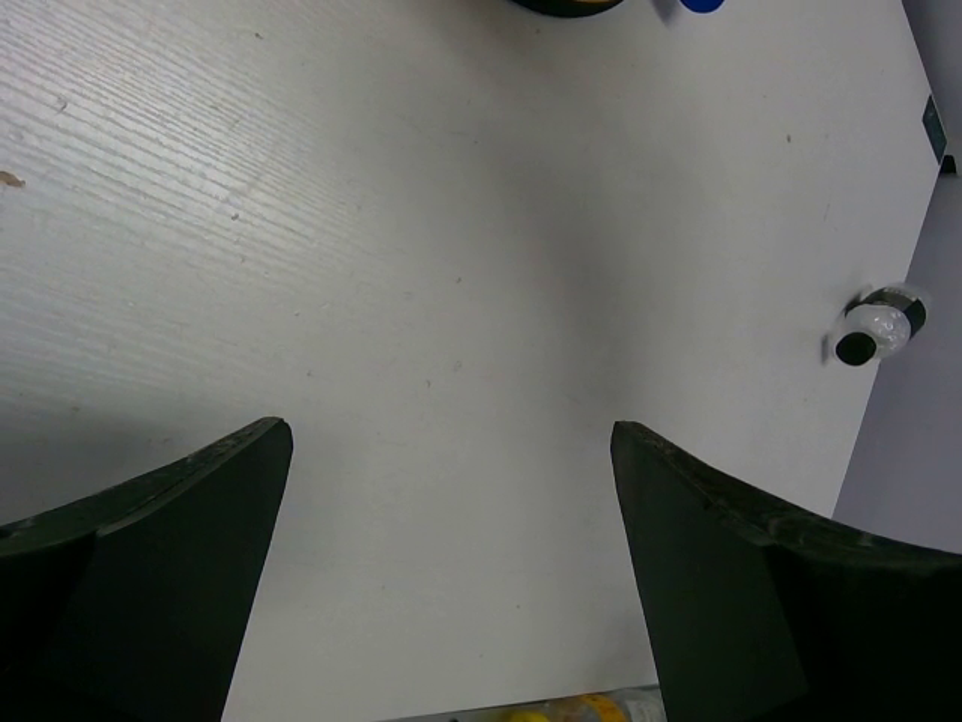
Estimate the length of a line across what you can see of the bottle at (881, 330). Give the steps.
Physical size ≈ 6.3 cm
Endpoints: (861, 299), (895, 351)
Size in the image = √((895 - 861)² + (351 - 299)²) = 62 px
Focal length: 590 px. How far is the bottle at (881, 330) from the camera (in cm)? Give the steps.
Depth = focal length × physical size / size in the image = 590 × 6.3 / 62 = 60.0 cm
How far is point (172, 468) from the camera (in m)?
0.108
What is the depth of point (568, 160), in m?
0.336
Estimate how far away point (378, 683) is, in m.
0.321
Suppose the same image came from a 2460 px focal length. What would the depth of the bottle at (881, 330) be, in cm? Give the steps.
Depth = focal length × physical size / size in the image = 2460 × 6.3 / 62 = 250.0 cm
